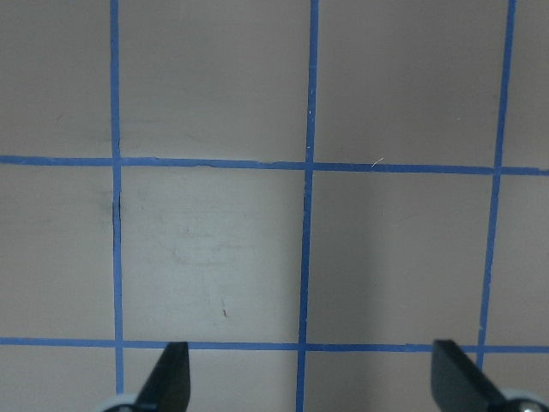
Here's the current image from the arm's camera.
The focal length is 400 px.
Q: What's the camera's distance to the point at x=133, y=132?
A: Roughly 491 mm from the viewpoint.
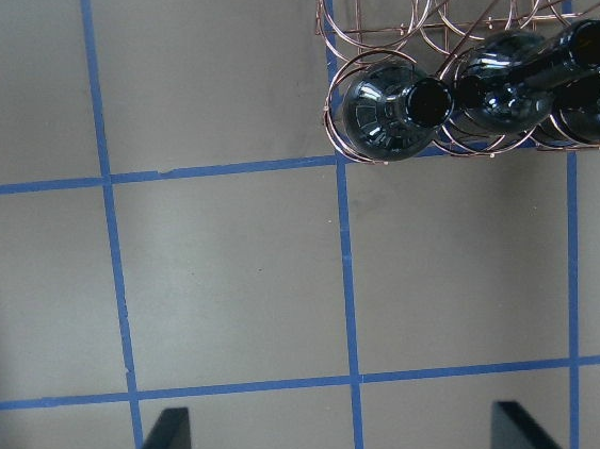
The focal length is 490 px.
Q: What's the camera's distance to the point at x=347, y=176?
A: Roughly 510 mm from the viewpoint.
